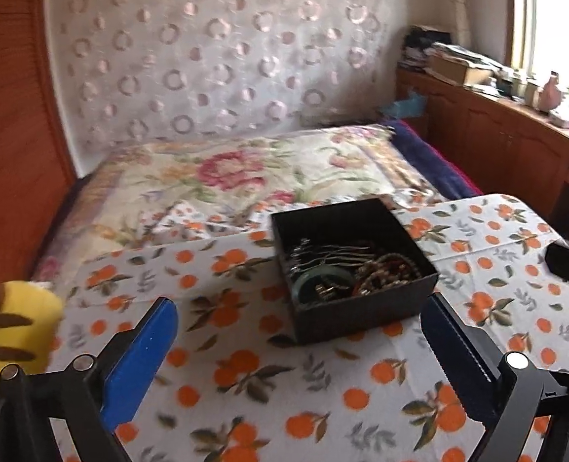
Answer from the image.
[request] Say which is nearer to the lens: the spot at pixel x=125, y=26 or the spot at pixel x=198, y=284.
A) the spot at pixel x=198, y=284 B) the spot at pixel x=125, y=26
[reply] A)
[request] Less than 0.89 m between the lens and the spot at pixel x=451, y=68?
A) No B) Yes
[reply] A)
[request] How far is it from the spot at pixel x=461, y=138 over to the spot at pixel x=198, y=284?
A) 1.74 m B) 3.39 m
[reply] A)
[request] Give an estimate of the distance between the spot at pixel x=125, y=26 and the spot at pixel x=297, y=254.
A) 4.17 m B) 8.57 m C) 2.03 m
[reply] C)
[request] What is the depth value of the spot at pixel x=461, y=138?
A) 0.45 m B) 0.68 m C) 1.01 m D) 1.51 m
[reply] D)
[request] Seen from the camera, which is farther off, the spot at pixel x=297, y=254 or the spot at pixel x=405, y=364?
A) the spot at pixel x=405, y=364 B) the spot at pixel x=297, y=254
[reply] B)
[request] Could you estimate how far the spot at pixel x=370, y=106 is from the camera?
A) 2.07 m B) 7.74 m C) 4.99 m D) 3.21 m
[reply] A)
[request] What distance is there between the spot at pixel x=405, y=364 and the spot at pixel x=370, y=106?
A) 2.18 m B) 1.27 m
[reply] A)
